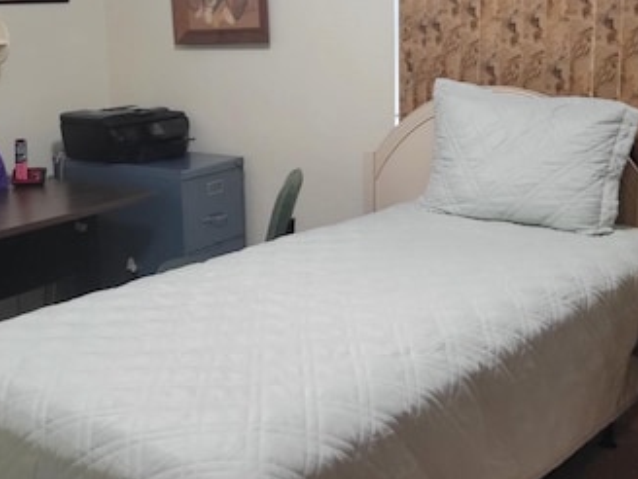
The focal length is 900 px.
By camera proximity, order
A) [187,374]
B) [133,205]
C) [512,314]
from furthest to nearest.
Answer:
[133,205], [512,314], [187,374]

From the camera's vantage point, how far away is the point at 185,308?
2.00m

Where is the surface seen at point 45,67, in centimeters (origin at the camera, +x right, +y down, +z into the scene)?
(-116, -73, 376)

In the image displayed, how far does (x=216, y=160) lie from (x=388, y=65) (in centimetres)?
83

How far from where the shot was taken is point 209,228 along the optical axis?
3.55 meters

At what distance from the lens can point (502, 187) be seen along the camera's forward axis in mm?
2672

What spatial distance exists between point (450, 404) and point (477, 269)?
58 cm

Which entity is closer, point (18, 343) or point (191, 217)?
point (18, 343)

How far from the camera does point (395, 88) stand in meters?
3.23

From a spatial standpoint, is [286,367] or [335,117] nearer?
[286,367]

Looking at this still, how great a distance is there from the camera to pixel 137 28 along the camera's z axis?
3.91 m

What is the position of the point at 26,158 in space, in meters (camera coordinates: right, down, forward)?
(-1.20, -0.33, 3.63)

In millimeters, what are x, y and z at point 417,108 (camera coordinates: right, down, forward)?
(346, -464, 3151)

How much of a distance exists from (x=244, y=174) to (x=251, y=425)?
235 cm

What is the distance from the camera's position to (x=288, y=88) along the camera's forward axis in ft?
11.6

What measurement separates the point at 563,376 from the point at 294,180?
1.15 metres

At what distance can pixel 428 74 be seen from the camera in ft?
10.3

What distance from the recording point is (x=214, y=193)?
3.56 m

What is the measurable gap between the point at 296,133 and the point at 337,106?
0.23 m

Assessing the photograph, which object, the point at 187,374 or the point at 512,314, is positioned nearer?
the point at 187,374

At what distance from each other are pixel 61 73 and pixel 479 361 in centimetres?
264

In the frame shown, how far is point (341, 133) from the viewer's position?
342 centimetres

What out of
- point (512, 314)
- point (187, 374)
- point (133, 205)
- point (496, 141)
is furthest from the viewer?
point (133, 205)
